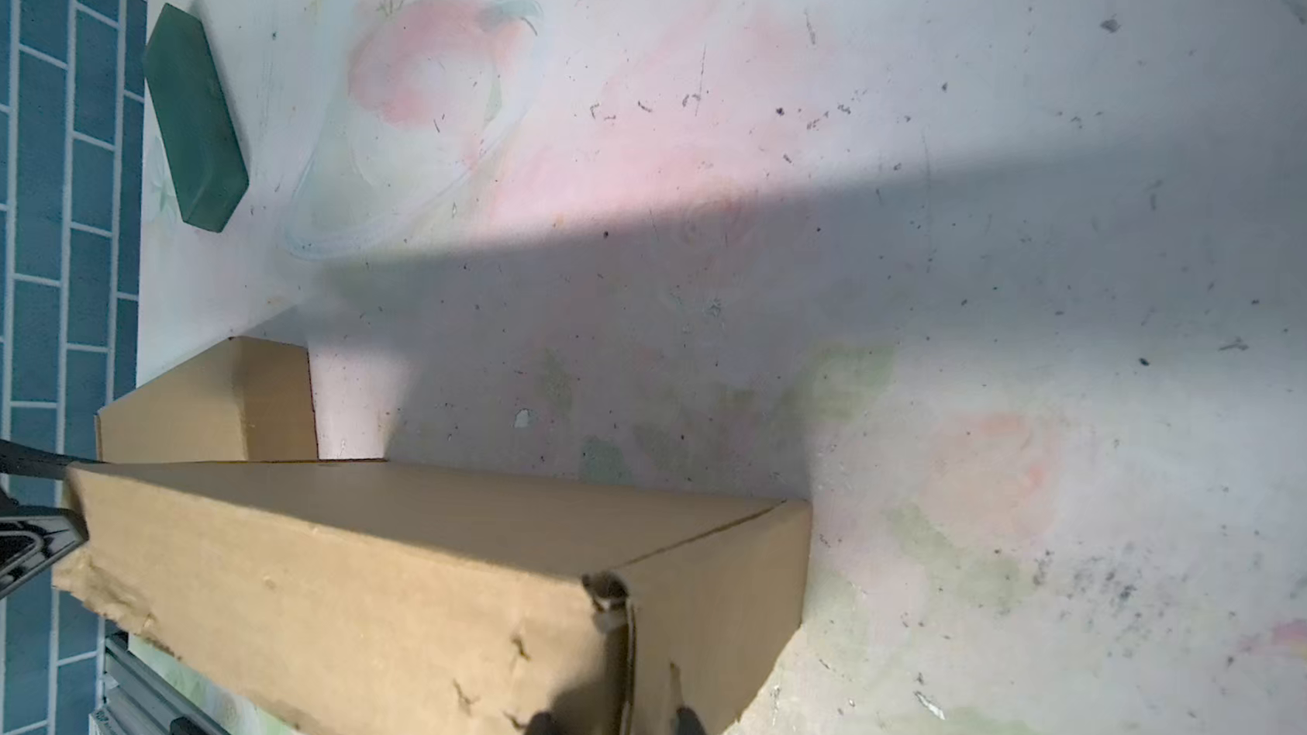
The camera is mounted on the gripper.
How far from the camera would you say the box at pixel 412,604 is, in cm? Roughly is fine.
About 11 cm from the camera.
Find the distance between the box at pixel 412,604 and the green block at pixel 210,177. I need it in cm. Roughly is fine.
Straight line: 51 cm.
What is the maximum extent of the green block, in cm? Roughly is fine.
Around 20 cm, longest side.
What distance separates the green block from the camera, in cm? Roughly is fine.
Estimated at 45 cm.
